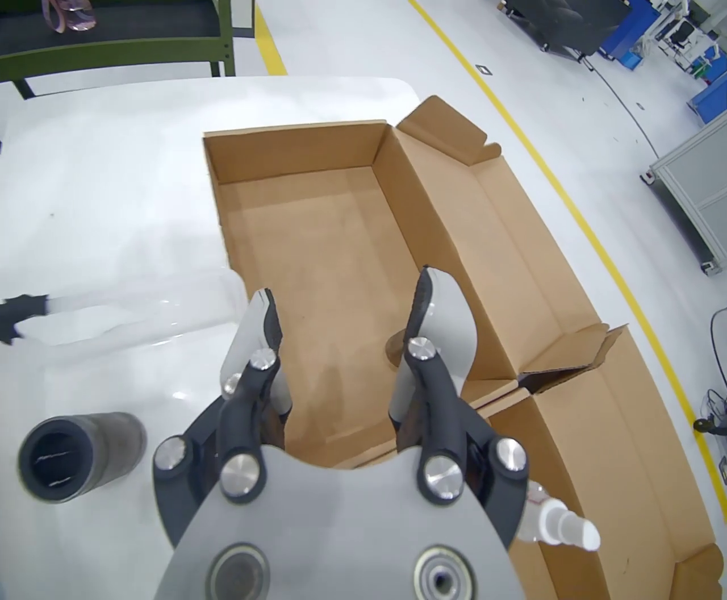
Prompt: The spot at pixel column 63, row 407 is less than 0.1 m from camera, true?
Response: No.

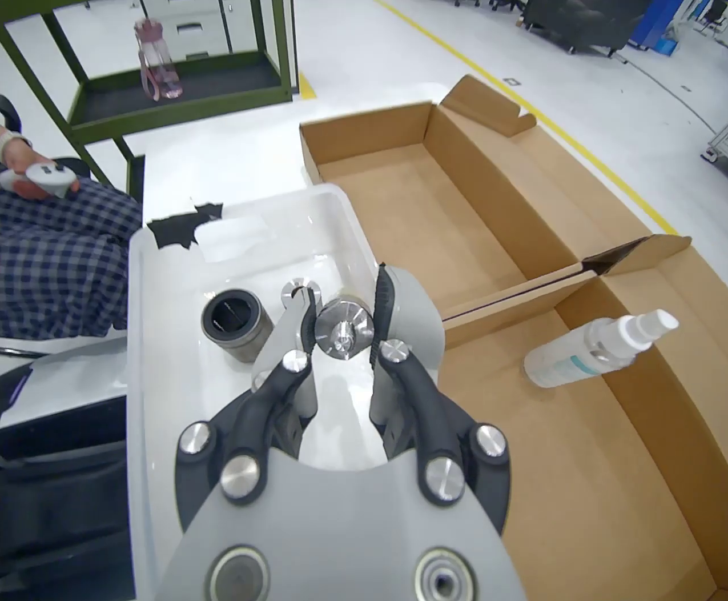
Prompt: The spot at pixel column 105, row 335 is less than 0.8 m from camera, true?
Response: Yes.

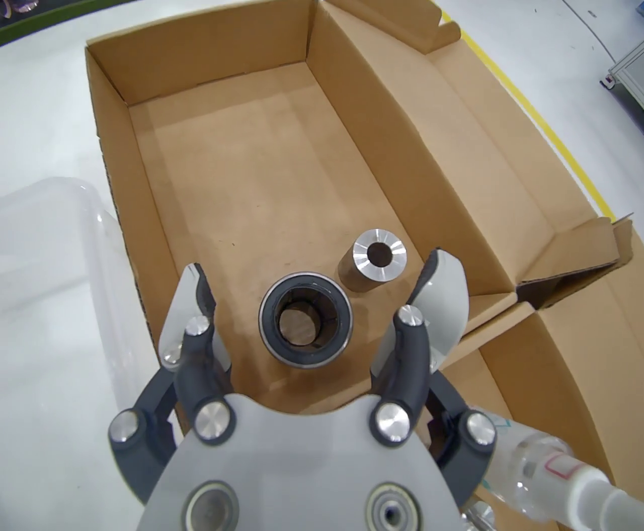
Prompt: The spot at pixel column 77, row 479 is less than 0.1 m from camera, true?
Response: No.

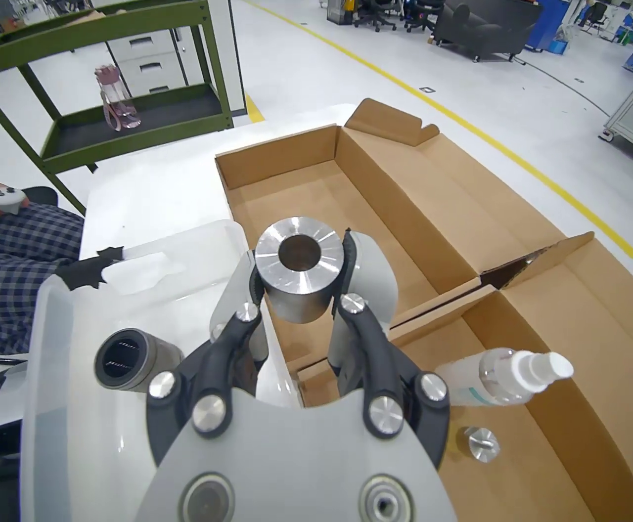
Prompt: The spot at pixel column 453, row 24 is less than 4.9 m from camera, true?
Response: Yes.

